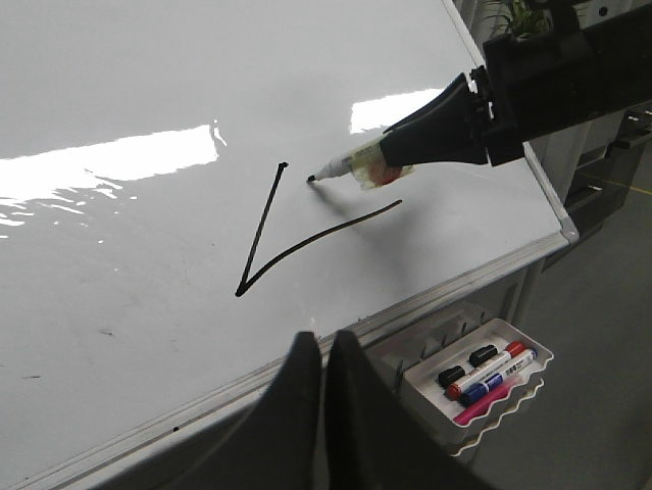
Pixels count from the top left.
[INFO] the small white tray @ (x=513, y=394) camera range: 0.579 m
[INFO] the point at (x=405, y=17) camera depth: 0.557 m
[INFO] distance from camera to the point at (x=564, y=455): 1.411 m
[INFO] less depth (the point at (x=310, y=172) vs the point at (x=467, y=441)): the point at (x=310, y=172)
[INFO] sensor-to-point at (x=210, y=67) distance: 0.390 m
[INFO] the point at (x=16, y=118) depth estimate: 0.301 m
[INFO] the small white tray @ (x=513, y=394) distance from the point at (x=78, y=151): 0.505 m
[INFO] depth of the point at (x=78, y=151): 0.314 m
